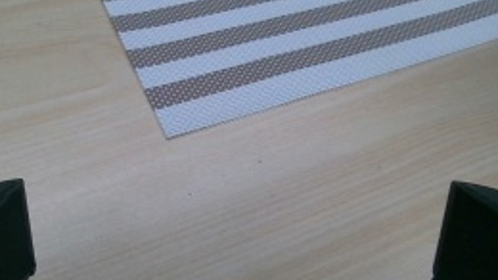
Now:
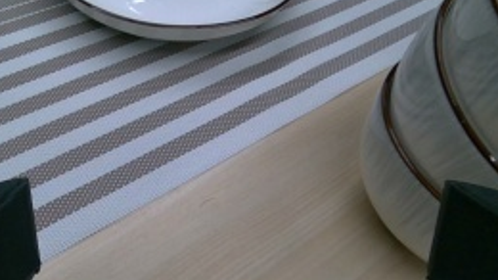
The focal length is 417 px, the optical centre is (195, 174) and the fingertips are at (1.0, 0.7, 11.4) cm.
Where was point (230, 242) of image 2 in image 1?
[460, 133]
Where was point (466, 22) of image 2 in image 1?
out of view
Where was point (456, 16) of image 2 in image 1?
out of view
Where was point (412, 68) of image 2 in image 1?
out of view
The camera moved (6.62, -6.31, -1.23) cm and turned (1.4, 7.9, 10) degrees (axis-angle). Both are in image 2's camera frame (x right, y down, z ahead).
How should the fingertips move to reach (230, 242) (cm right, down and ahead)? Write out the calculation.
In image 1: (460, 133)
Lens distortion: small
Without the rotation = (460, 133) rotated by (-1.4, -7.9, -10) degrees = (376, 109)
Shift in x = 376 - 230 = 146 px
Pixels from centre = 376 - 195 = 181 px
Depth = (focal length * move right - pixels from centre * move ahead) / shift = (417 * 6.62 - 181 * (-1.23)) / 146 = (2760.54 - (-222.63)) / 146 = 2983.17 / 146 = 20.4 cm
Right of the camera = (x - centre x) * depth / focal length = (230 - 195) * 20.4 / 417 = 1.7 cm
Down from the camera = (y - centre y) * depth / focal length = (242 - 174) * 20.4 / 417 = 3.3 cm
Offset = (right, down, depth) - fingertips = (1.7, 3.3, 20.4) - (1.0, 0.7, 11.4) = (0.7, 2.6, 9.0) cm
Would the fingertips close on that exact spot? no
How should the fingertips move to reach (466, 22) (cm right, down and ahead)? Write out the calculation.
In image 1: out of view, so can't triangulate
Depth by eye ≈ 12.9 cm
Right of the camera ≈ 8.5 cm
Down from the camera ≈ -4.8 cm
Offset = (right, down, depth) - fingertips = (8.5, -4.8, 12.9) - (1.0, 0.7, 11.4) = (7.5, -5.5, 1.5) cm
Would the fingertips close on that exact spot? no
